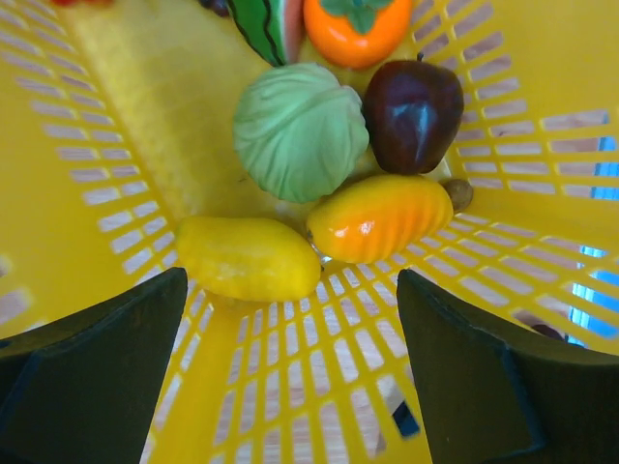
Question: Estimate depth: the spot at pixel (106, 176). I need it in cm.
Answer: 25.8 centimeters

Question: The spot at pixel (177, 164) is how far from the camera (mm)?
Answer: 324 millimeters

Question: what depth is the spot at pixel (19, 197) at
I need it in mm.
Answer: 175 millimeters

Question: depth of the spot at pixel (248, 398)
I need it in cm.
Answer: 22.5 centimeters

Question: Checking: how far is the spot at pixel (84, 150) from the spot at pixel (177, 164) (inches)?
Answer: 3.4 inches

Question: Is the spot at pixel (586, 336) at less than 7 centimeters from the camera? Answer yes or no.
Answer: no

